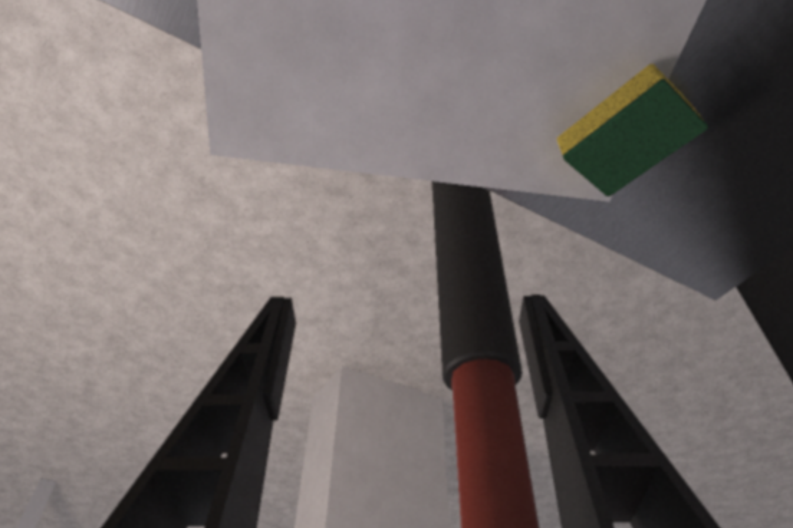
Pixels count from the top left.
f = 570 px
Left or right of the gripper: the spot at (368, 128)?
left

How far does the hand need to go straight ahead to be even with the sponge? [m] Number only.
0.270

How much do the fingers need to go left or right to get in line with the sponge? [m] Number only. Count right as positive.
0.167

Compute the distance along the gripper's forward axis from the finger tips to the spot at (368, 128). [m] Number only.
0.302

